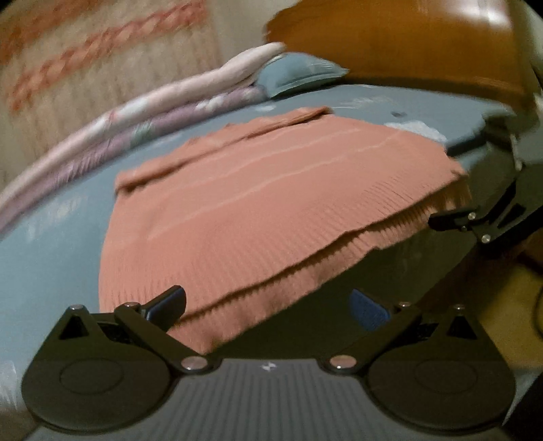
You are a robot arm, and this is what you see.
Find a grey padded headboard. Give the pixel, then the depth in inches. Not in the image.
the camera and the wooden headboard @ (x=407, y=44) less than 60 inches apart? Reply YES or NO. YES.
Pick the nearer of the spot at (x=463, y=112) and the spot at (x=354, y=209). spot at (x=354, y=209)
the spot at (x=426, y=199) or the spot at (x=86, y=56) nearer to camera spot at (x=426, y=199)
